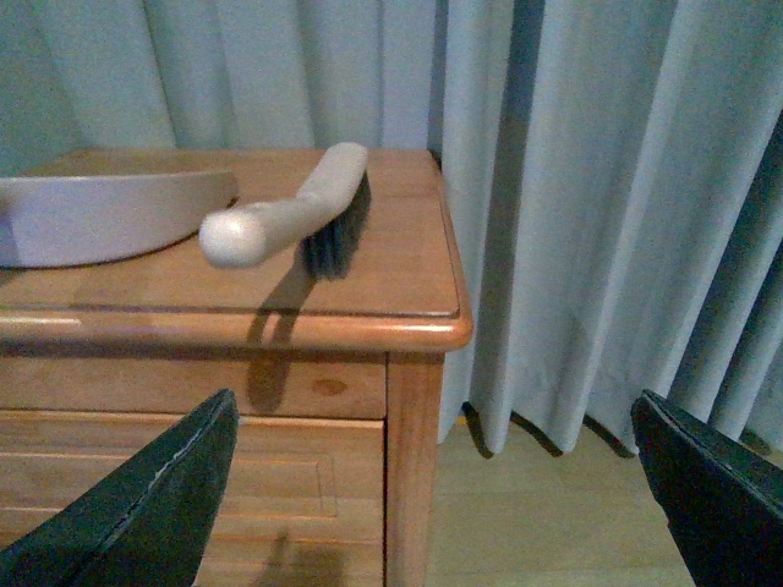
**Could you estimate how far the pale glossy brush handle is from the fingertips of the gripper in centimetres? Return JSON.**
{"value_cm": 11.5}

